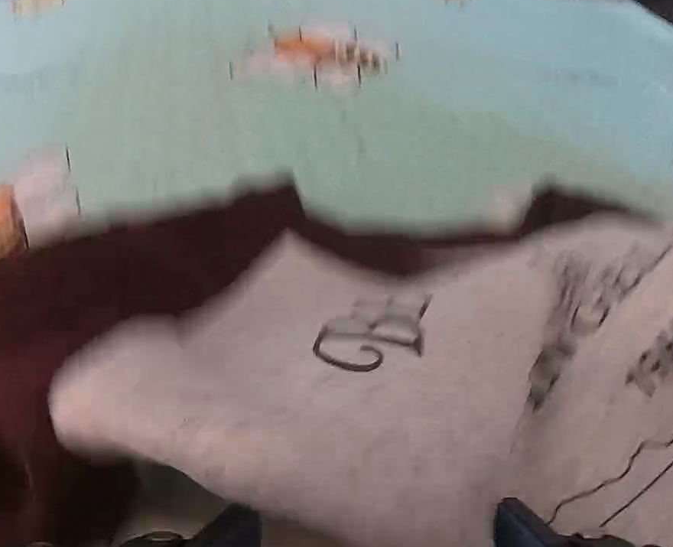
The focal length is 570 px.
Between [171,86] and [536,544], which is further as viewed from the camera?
[171,86]

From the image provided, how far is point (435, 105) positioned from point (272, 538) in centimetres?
36.4

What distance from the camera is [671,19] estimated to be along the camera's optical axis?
149.8 cm

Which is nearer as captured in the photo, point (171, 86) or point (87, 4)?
point (171, 86)

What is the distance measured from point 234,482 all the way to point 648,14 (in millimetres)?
1184

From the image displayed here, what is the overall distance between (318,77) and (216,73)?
0.08 meters

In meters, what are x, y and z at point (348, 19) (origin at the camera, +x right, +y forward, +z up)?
(0.009, 0.594, 0.286)

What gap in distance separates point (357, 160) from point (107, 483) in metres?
0.26

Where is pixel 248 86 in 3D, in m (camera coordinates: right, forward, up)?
(-0.070, 0.437, 0.151)

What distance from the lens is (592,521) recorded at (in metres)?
0.14

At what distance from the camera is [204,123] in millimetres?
388

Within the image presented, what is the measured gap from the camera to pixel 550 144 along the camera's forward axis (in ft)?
1.38

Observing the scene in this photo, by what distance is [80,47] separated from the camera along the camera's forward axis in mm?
502

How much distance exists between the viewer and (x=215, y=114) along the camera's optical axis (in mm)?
397

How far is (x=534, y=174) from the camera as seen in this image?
379mm

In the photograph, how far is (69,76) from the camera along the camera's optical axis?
449mm

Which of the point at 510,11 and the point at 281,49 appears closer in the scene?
the point at 281,49
